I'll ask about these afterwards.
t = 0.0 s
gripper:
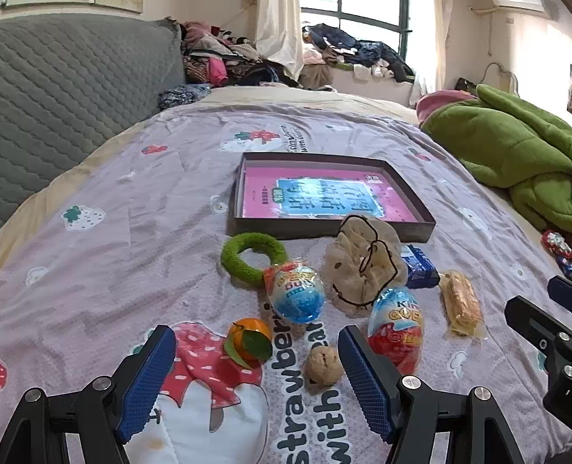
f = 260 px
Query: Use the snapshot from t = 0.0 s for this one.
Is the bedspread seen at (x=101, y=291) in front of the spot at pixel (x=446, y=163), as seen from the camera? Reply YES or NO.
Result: YES.
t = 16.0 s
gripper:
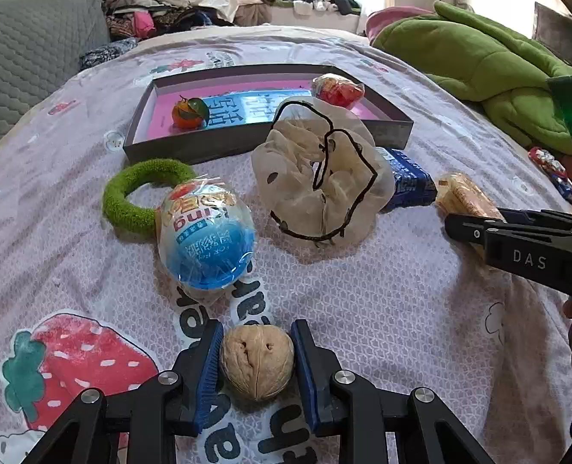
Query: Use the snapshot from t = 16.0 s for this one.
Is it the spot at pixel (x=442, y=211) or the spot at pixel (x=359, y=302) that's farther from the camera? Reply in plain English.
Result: Seen from the camera, of the spot at pixel (x=442, y=211) and the spot at pixel (x=359, y=302) the further one is the spot at pixel (x=442, y=211).
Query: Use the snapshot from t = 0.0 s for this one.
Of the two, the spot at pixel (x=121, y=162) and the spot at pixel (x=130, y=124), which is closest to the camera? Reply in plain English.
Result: Of the spot at pixel (x=121, y=162) and the spot at pixel (x=130, y=124), the one in front from the camera's view is the spot at pixel (x=121, y=162).
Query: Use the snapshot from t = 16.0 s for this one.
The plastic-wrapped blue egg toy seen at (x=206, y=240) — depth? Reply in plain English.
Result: The plastic-wrapped blue egg toy seen at (x=206, y=240) appears at a camera distance of 114 millimeters.
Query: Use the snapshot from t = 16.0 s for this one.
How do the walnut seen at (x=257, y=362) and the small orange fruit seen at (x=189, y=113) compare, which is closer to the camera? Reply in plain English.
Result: Between the walnut seen at (x=257, y=362) and the small orange fruit seen at (x=189, y=113), the lens is nearest to the walnut.
